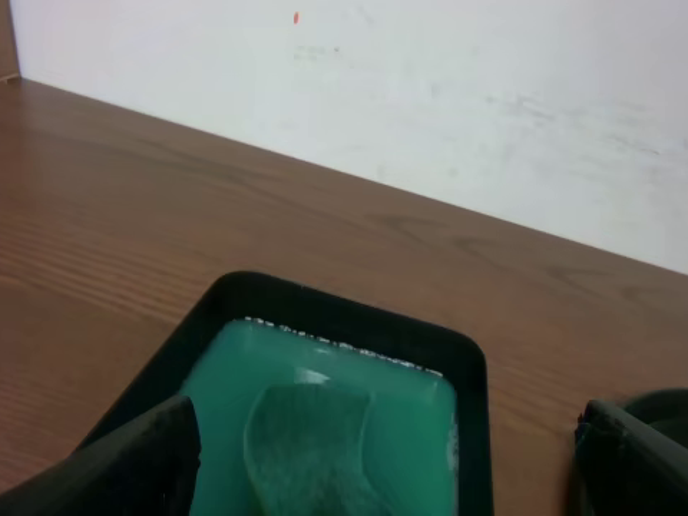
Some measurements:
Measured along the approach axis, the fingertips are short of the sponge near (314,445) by 107 mm.
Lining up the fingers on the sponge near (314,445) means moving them 39 mm to the left and 127 mm down.
